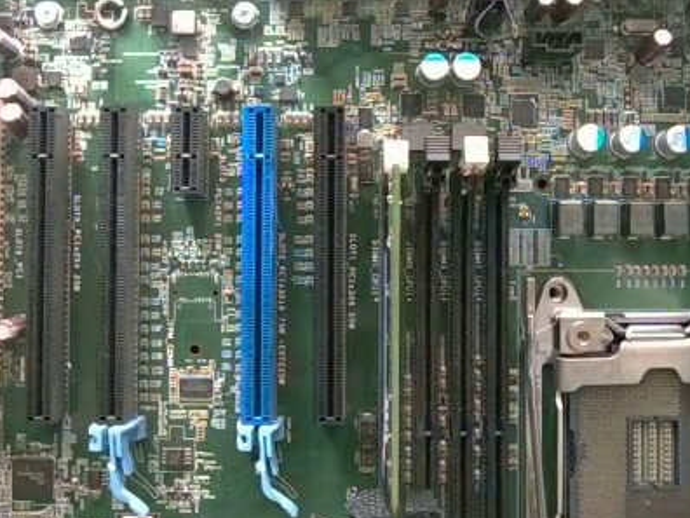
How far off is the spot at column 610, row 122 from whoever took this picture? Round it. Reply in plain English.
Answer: 0.20 m.
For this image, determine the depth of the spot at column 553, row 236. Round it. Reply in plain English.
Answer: It's roughly 0.20 m from the lens.
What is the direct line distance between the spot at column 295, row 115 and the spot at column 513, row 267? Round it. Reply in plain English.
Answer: It comes to 0.08 m.
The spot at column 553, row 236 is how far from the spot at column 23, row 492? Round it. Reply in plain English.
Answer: It's about 0.17 m.
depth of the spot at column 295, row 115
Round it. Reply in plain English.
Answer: Roughly 0.20 m.
